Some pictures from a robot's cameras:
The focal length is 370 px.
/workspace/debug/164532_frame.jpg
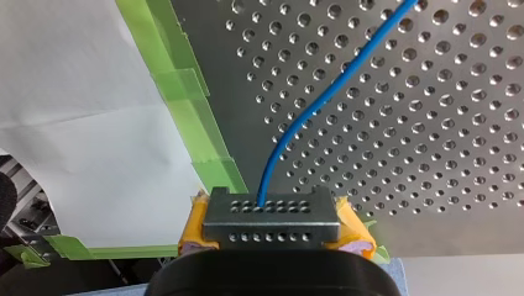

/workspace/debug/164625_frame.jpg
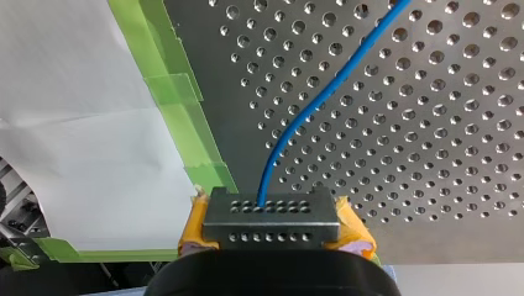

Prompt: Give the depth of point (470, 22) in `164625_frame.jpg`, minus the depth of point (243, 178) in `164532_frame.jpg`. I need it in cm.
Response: -13 cm

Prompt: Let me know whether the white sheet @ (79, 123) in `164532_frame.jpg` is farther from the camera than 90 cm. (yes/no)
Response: No

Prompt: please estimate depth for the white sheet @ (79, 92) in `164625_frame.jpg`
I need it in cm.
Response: 33 cm

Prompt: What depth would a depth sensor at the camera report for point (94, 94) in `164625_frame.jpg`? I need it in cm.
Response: 33 cm

